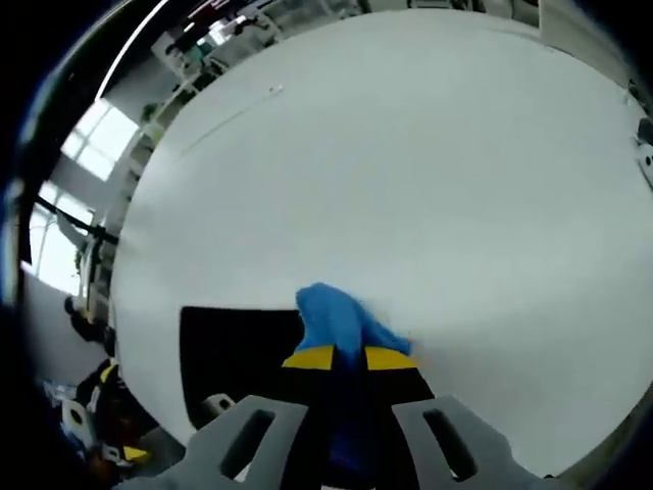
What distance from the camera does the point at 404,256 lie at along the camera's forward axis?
0.472 feet

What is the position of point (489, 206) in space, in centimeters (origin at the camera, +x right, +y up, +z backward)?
(11.5, 3.3, -13.1)

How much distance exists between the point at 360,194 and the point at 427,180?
5.6 cm

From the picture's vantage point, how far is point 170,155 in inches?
16.81

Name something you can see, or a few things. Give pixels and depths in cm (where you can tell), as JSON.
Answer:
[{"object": "mirror", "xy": [241, 351]}, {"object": "cleaning cloth", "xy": [338, 319], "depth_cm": 10.9}]

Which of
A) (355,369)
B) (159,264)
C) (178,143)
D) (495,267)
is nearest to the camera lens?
(355,369)

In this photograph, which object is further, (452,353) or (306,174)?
(306,174)

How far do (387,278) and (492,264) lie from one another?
0.077m

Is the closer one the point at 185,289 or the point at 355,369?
the point at 355,369

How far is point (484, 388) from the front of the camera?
0.096 metres

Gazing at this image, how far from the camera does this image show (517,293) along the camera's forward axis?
10.7 centimetres

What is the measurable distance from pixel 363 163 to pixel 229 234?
6.14 inches

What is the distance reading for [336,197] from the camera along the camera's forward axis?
178 millimetres

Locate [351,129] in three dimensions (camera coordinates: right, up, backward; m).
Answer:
(0.014, 0.126, -0.200)

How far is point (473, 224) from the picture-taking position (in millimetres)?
132

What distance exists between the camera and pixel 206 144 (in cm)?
32.8

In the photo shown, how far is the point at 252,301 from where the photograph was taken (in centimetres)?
17.4

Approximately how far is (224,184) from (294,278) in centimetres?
17.7
